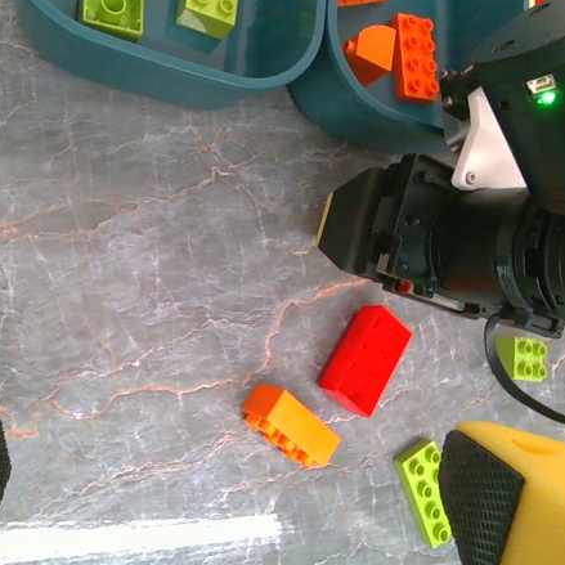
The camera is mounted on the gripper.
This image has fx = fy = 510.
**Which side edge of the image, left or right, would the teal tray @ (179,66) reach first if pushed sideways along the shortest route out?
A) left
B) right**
A

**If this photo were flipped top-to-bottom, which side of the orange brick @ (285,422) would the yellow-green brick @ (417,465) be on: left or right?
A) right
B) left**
A

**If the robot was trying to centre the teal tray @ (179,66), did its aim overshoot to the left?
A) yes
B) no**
B

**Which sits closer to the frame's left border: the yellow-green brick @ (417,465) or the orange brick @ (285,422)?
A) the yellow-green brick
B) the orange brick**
B

